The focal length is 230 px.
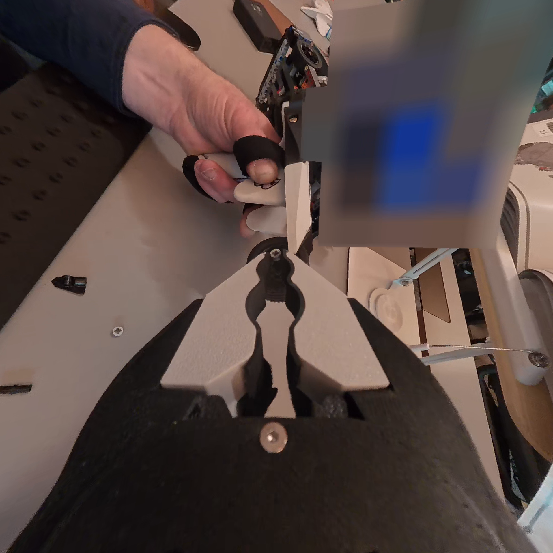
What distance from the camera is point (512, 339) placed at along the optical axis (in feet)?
0.64

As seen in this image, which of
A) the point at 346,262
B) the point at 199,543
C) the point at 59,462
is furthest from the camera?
the point at 346,262

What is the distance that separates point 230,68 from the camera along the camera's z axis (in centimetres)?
40.4

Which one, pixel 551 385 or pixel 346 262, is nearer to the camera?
pixel 551 385

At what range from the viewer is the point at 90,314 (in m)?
0.19

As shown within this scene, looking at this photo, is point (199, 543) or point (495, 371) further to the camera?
point (495, 371)

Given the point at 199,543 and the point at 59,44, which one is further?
the point at 59,44

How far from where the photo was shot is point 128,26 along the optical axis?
7.37 inches

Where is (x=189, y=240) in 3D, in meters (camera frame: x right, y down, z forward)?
(-0.097, -0.040, 0.260)

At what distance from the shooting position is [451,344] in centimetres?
45.6

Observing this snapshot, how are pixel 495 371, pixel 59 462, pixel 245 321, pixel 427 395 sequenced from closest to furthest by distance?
pixel 427 395
pixel 245 321
pixel 59 462
pixel 495 371

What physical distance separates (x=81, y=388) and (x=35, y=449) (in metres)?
0.04

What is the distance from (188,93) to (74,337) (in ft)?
0.72

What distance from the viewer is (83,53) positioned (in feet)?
0.64

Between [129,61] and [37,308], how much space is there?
21.6cm

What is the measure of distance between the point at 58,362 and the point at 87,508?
0.621 ft

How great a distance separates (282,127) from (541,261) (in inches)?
10.73

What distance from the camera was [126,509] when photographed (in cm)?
4.0

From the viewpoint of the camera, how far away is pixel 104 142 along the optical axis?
0.23 m

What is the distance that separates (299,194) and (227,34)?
0.49 m

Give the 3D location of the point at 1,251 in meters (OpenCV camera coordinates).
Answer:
(-0.195, -0.018, 0.165)

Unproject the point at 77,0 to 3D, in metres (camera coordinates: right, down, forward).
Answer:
(-0.154, -0.214, 0.180)

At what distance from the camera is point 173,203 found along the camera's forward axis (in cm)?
26.6
